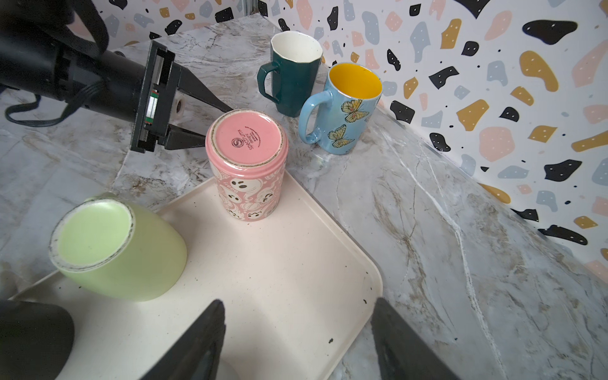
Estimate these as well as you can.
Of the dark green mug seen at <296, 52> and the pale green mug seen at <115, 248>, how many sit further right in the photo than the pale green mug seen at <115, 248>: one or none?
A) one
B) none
A
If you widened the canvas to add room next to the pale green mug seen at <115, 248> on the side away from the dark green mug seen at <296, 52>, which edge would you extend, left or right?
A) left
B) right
A
